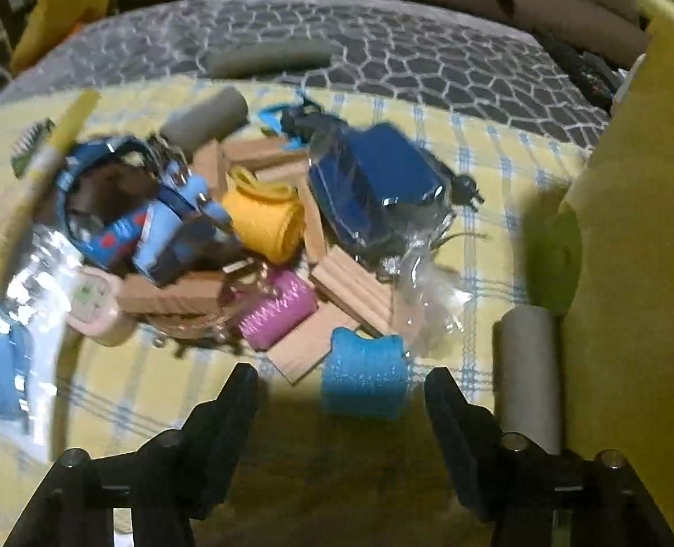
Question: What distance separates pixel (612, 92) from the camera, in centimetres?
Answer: Approx. 28.5 cm

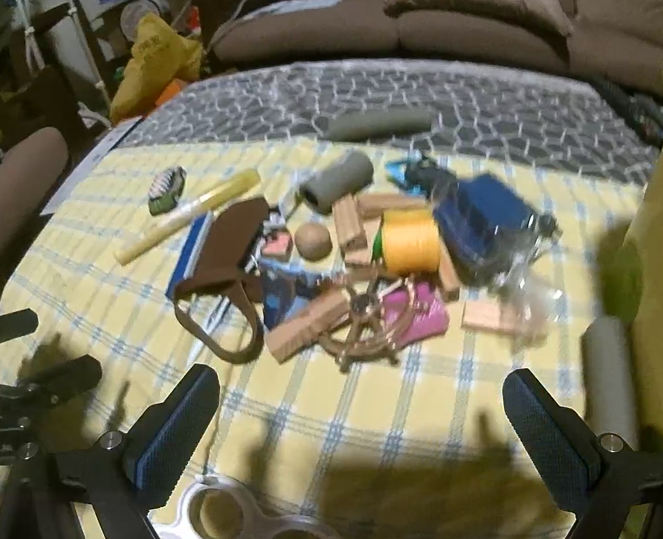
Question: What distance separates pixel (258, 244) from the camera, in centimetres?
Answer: Approx. 22.2 cm

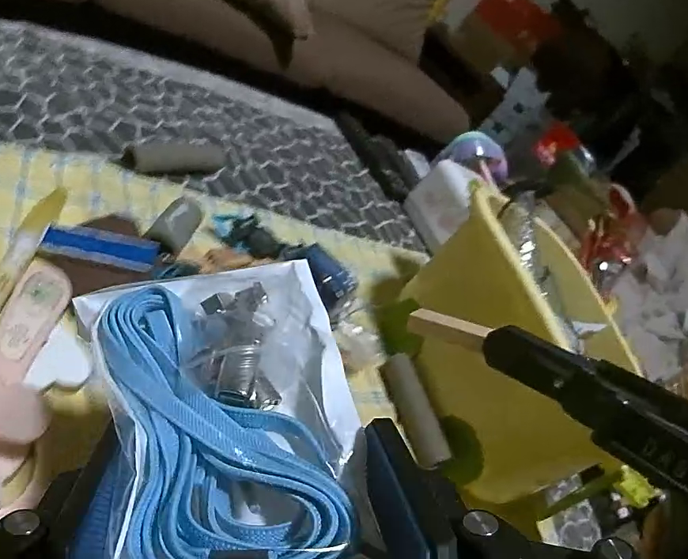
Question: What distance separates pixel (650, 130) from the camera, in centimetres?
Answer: Approx. 268.6 cm

